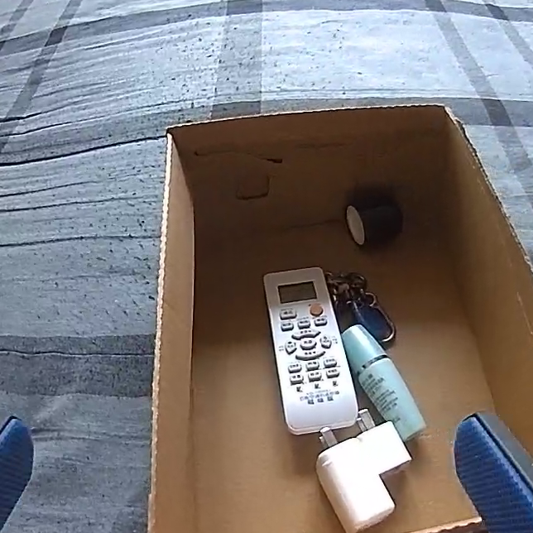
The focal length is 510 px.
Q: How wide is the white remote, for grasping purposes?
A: Approximately 4.6 cm
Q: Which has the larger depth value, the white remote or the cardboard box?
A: The cardboard box
